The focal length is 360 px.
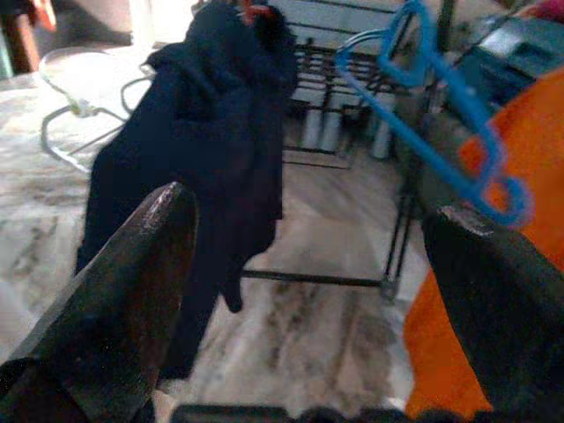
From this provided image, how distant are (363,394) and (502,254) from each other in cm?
82.1

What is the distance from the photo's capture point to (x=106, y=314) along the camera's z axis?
58 mm

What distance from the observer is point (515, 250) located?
71 mm

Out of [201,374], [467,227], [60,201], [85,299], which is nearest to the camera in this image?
[85,299]

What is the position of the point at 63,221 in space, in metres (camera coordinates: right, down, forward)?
(-0.655, 0.042, 1.055)

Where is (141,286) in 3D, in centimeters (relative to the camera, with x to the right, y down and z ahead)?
(-2.6, 1.5, 6.6)

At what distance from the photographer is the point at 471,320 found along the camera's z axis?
80mm

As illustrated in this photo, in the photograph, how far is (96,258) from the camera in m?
0.067

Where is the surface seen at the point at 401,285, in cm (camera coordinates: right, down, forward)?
(34.5, 22.6, 103.5)

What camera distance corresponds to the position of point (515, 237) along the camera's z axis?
7.5cm

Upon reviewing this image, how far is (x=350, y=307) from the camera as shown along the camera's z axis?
94.8cm

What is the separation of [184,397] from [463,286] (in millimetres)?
781

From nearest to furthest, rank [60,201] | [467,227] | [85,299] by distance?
[85,299] < [467,227] < [60,201]

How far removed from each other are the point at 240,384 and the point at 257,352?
8.4 centimetres

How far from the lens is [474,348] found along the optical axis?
0.079 metres

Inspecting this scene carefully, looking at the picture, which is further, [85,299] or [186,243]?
[186,243]

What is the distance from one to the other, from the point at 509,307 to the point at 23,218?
1.272 meters

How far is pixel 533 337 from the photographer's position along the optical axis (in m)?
0.062

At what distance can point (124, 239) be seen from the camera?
7.0 centimetres

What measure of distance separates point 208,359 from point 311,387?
236 mm

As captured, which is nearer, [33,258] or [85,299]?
[85,299]

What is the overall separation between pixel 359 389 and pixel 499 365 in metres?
0.813
